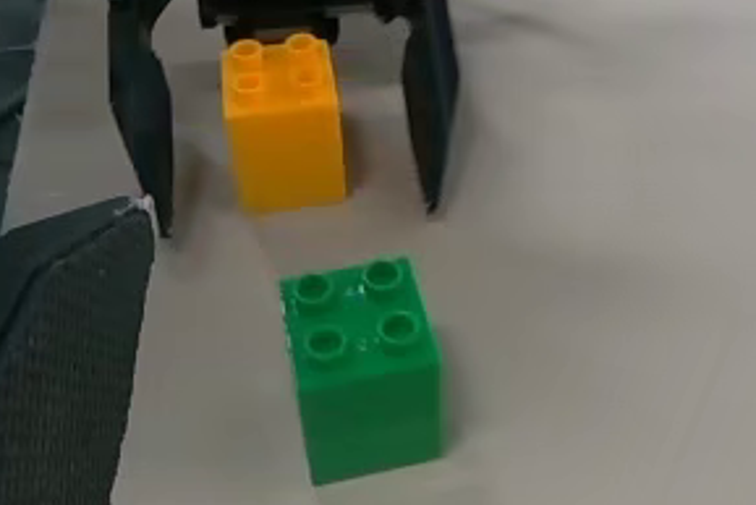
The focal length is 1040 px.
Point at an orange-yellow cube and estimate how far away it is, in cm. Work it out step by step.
Pixel: (278, 85)
Opposite edges: (274, 47), (294, 208)
Size in the image = sqrt((294 - 274)^2 + (208 - 47)^2) = 162 px
Actual size ≈ 4.6 cm
Depth = focal length * actual size / size in the image = 1040 * 4.6 / 162 = 29.5 cm
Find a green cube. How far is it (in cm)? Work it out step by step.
Pixel: (359, 330)
Opposite edges: (348, 270), (385, 468)
Size in the image = sqrt((385 - 348)^2 + (468 - 270)^2) = 201 px
Actual size ≈ 4.5 cm
Depth = focal length * actual size / size in the image = 1040 * 4.5 / 201 = 23.3 cm
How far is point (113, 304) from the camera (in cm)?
8.6
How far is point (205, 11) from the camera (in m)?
0.307
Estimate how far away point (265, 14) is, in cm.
30.9
